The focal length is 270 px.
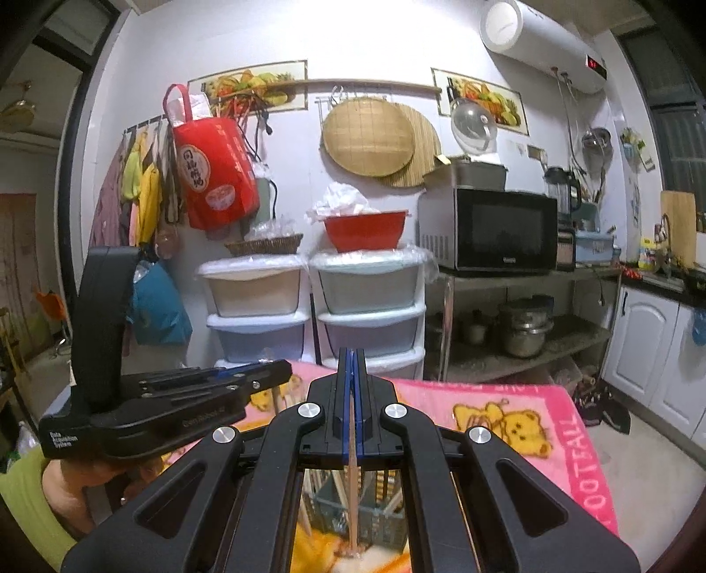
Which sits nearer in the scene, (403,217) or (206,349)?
(403,217)

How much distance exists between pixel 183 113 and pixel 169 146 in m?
0.414

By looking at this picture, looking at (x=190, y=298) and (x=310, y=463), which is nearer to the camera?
(x=310, y=463)

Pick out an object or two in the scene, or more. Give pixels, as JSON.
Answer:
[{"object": "single stick", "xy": [353, 498]}]

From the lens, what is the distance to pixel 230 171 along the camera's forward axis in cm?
77.4

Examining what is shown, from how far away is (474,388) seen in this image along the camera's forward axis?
0.574 meters

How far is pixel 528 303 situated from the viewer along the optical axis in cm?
97.2

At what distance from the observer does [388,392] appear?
0.319ft

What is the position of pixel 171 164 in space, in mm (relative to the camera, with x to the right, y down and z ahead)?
(-783, -549, 903)

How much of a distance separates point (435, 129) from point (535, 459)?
125.0cm

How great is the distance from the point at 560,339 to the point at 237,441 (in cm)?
145.2

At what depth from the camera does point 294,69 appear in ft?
2.947

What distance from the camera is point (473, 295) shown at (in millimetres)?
1206

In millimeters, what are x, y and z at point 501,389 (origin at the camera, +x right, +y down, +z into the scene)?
(364, 241, 550)

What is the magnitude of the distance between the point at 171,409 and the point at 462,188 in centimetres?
84.7

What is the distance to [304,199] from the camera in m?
1.042

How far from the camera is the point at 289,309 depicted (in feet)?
2.704

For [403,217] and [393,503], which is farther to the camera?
[403,217]
